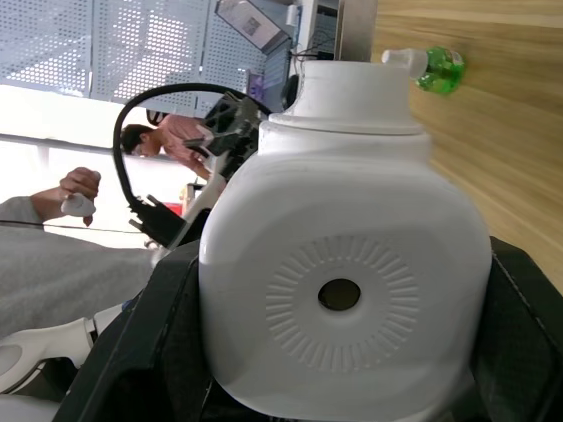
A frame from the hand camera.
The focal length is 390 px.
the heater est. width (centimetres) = 5.5
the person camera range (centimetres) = 78.9
